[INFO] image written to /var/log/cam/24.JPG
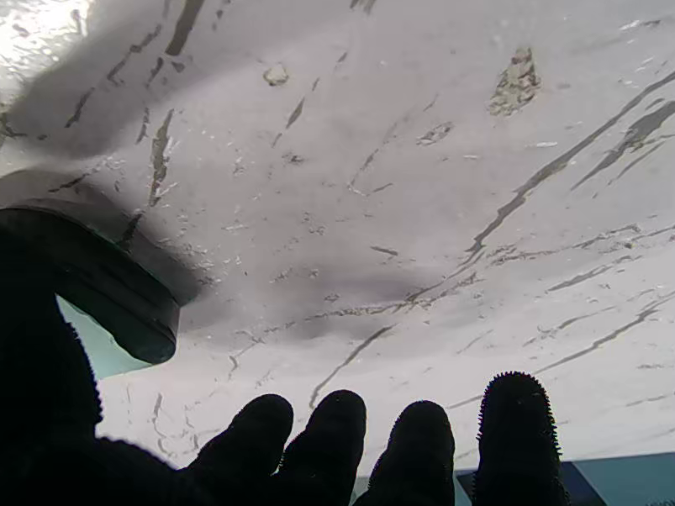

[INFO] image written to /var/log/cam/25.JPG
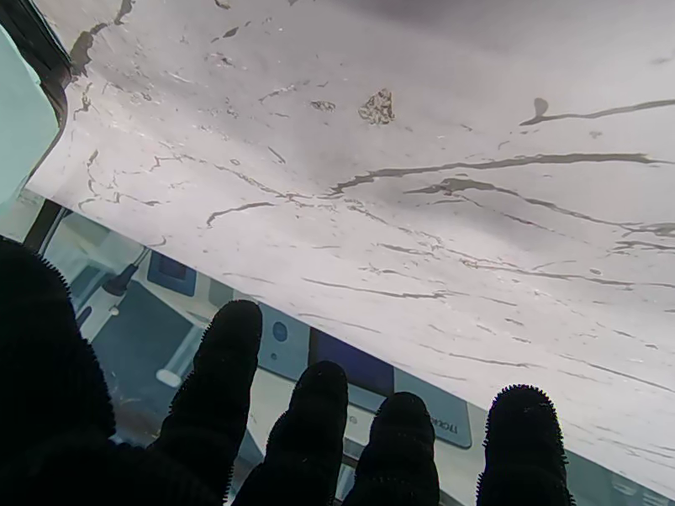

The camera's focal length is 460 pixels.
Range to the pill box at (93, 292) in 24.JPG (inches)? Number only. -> 4.3
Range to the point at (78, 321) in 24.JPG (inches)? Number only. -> 4.5
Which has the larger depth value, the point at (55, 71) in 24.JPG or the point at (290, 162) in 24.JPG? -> point at (290, 162) in 24.JPG
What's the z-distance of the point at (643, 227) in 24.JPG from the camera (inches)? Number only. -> 5.7
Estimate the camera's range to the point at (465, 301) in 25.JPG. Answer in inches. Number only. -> 9.1
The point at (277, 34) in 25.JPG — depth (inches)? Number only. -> 4.6
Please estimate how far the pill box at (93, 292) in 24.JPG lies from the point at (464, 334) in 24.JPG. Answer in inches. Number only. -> 5.6
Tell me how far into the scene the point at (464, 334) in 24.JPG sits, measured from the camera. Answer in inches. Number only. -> 7.7
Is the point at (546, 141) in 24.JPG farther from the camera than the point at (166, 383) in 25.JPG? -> no
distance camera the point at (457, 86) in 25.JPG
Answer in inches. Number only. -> 4.3
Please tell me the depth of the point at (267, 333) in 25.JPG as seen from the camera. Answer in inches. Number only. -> 27.5
